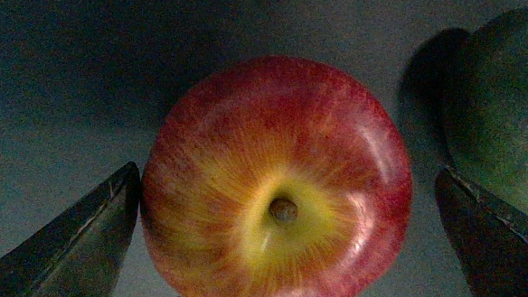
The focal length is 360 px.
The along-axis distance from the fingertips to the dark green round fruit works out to 29 mm.
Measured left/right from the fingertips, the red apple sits 3 mm left.
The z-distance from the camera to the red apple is 88 mm.
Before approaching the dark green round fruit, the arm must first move 74 mm right and 7 mm up.
